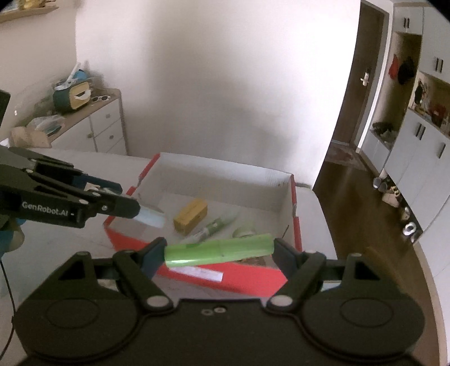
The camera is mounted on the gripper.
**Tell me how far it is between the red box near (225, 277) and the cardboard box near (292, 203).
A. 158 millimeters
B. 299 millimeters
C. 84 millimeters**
A

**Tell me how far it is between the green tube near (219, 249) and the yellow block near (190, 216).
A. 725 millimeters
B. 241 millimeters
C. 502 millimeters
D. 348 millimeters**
B

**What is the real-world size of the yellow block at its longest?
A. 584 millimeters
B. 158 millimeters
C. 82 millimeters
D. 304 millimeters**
C

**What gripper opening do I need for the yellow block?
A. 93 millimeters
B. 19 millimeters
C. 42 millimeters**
C

